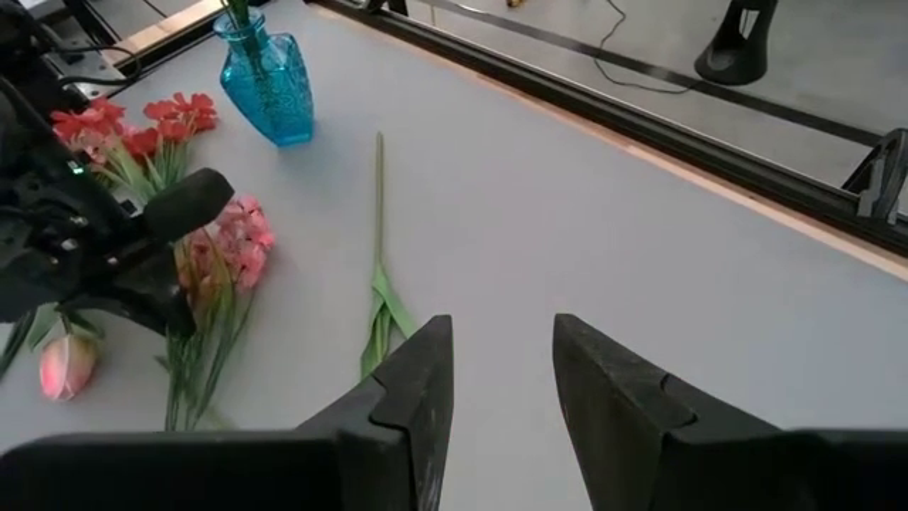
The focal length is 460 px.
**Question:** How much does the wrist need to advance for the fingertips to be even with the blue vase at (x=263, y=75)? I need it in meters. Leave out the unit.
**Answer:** 0.375

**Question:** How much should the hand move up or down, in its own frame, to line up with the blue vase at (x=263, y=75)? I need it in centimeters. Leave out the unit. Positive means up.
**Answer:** 6.6

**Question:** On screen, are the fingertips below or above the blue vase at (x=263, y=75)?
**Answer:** below

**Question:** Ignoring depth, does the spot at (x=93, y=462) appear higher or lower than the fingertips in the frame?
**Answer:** lower

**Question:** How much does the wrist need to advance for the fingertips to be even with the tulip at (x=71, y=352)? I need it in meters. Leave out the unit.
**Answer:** 0.207

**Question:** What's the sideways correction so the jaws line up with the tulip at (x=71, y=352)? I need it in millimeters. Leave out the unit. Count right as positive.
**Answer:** -311

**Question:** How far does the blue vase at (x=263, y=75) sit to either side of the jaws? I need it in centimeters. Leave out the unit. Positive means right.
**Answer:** -20.1

